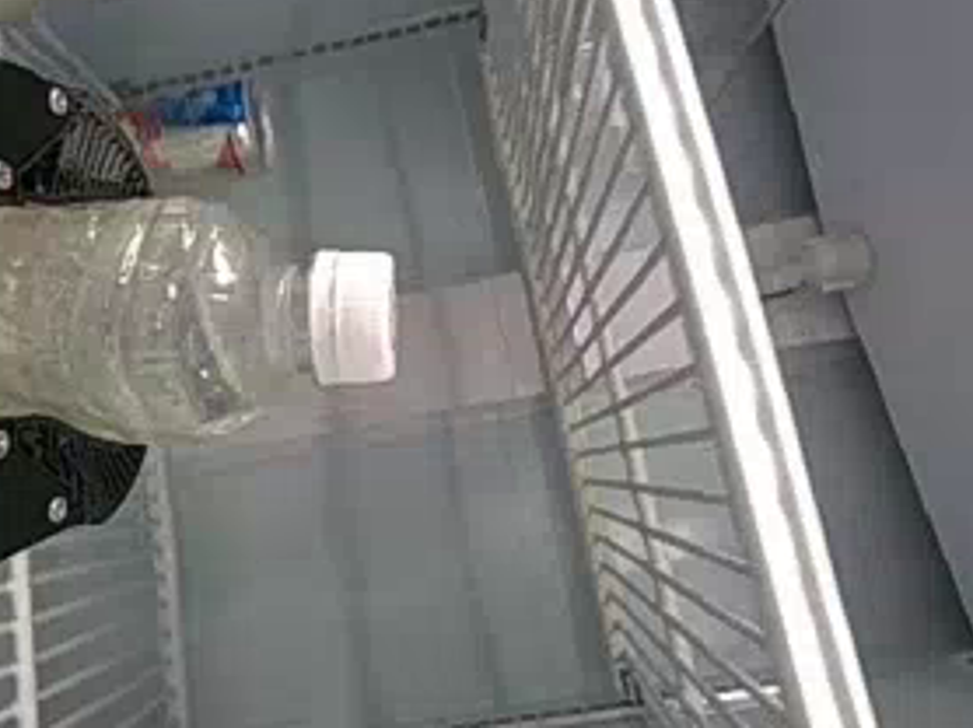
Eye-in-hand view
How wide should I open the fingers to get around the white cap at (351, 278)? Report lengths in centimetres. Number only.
1.8

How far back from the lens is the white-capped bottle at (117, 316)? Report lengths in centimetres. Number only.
14.0

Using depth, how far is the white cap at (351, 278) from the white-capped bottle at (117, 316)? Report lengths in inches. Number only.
2.0

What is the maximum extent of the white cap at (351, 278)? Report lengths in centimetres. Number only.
2.8

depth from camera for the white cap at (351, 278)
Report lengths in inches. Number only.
6.5

